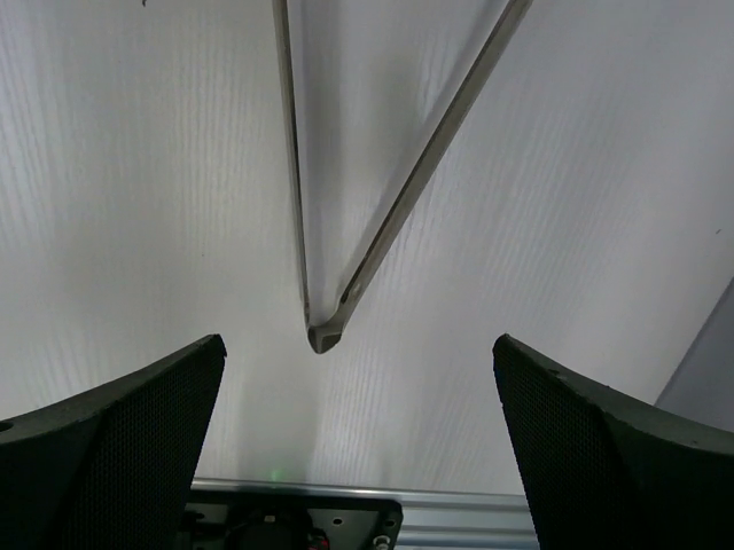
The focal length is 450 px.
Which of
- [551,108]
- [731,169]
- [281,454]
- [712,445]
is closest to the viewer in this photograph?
[712,445]

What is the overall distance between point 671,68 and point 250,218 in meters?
0.212

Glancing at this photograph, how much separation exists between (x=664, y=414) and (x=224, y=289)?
0.212 meters

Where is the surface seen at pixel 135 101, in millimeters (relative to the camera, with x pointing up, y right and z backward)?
(79, -103, -198)

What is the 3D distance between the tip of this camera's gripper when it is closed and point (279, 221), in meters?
0.103

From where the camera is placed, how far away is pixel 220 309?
25.2cm

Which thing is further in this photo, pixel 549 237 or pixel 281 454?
pixel 281 454

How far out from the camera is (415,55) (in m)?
0.196

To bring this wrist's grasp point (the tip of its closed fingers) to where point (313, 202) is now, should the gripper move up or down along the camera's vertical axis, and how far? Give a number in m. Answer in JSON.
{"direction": "up", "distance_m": 0.059}

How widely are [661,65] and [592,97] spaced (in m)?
0.033

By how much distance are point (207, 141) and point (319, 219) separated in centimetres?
6.4

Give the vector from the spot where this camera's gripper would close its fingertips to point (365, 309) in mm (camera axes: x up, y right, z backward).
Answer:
(2, 3, -110)

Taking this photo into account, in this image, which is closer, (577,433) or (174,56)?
(577,433)

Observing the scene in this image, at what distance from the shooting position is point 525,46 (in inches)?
7.77

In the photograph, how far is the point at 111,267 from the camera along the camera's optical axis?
0.773ft

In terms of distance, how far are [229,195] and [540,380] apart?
0.170 metres

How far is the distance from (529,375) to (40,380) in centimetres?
28.6

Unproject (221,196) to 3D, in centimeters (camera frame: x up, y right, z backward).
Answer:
(4.1, -7.1, -22.1)

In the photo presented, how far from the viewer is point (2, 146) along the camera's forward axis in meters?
0.203

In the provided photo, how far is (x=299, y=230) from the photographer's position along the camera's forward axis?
232mm

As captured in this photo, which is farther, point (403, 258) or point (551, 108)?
point (403, 258)

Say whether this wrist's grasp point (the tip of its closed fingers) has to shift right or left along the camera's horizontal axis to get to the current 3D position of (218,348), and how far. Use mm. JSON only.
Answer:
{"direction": "left", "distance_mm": 43}

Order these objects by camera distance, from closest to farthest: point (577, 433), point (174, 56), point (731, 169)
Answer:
point (577, 433)
point (174, 56)
point (731, 169)

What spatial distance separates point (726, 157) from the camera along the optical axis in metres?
0.228

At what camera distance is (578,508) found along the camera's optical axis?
0.089m

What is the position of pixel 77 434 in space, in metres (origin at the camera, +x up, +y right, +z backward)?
(-0.026, -0.047, -0.073)

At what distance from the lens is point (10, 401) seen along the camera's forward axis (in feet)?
0.899
